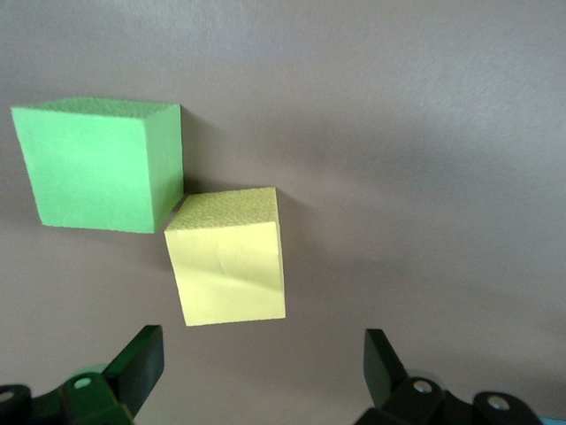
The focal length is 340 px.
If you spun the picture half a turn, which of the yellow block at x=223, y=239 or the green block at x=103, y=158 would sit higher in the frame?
the yellow block
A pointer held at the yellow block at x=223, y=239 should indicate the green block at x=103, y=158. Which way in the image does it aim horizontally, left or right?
left
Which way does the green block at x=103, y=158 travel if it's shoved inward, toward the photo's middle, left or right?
right
